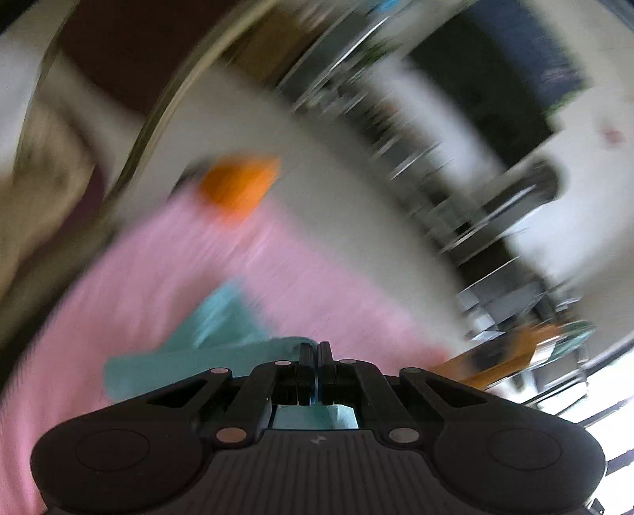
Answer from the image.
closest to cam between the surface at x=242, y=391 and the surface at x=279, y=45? The surface at x=242, y=391
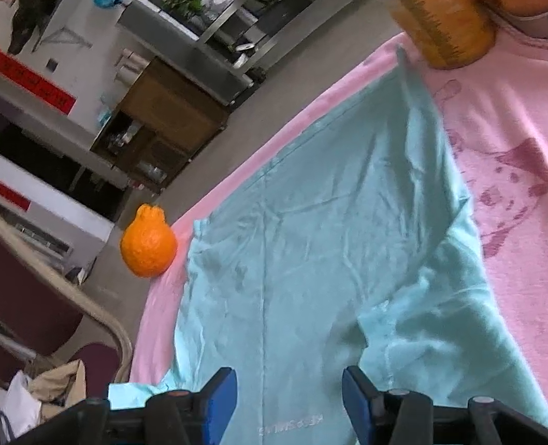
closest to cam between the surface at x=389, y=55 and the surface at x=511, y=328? The surface at x=511, y=328
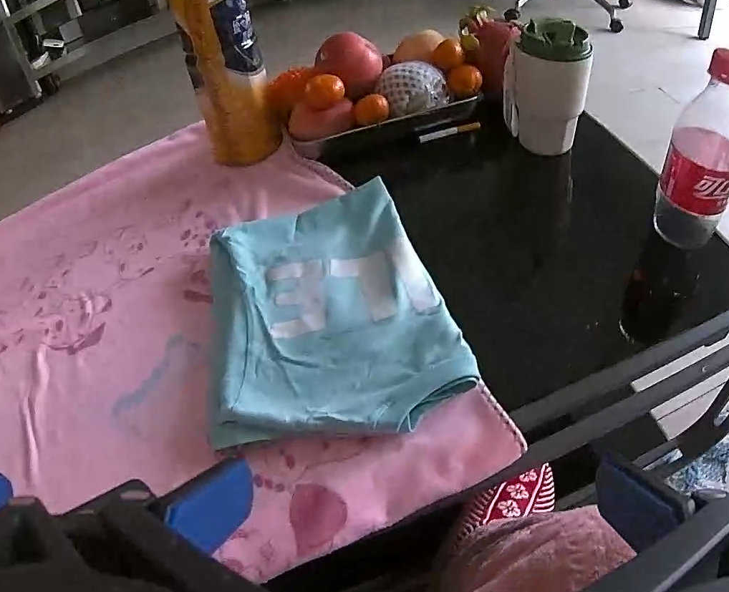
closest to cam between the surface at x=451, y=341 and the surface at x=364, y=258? The surface at x=451, y=341
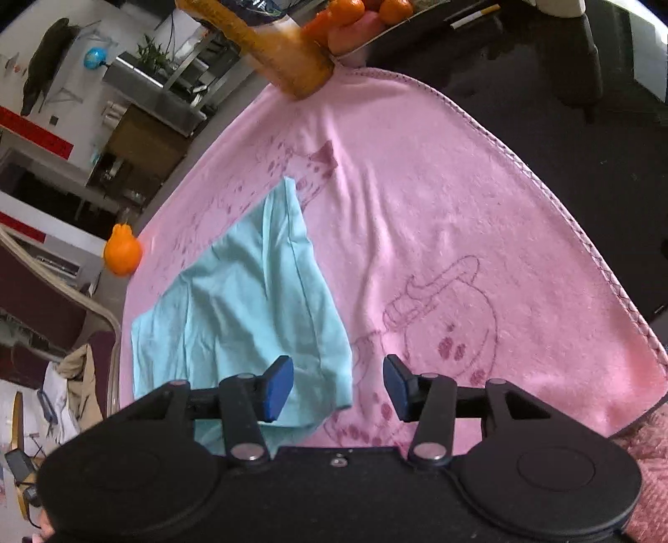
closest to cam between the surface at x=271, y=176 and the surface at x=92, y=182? The surface at x=271, y=176
